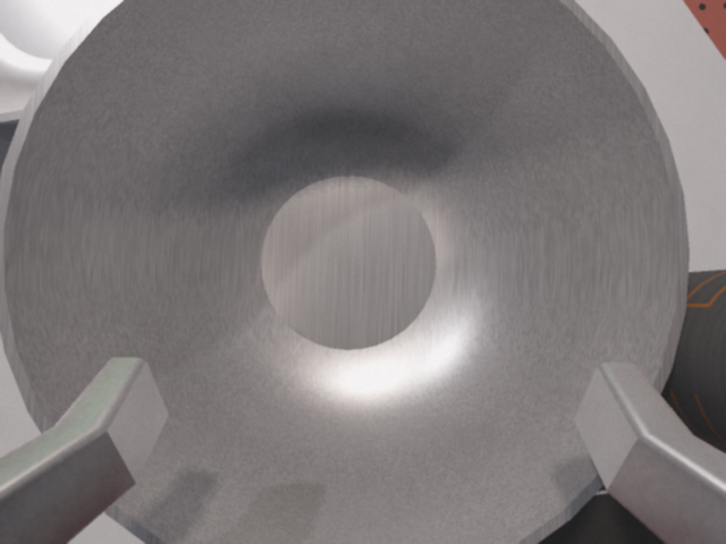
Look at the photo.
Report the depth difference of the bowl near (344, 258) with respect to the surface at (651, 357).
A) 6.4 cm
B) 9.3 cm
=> A) 6.4 cm
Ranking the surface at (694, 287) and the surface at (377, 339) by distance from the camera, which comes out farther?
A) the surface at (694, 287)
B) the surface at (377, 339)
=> B) the surface at (377, 339)
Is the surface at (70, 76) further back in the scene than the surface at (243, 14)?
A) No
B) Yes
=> A) No
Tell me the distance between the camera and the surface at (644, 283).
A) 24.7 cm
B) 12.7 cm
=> B) 12.7 cm
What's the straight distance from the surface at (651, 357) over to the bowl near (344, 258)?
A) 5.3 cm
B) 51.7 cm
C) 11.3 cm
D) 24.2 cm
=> C) 11.3 cm
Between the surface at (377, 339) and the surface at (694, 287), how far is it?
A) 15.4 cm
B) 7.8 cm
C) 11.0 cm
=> C) 11.0 cm
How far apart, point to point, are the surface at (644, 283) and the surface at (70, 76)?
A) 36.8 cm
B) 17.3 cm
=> B) 17.3 cm
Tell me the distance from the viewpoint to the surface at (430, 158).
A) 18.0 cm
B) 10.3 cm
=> A) 18.0 cm
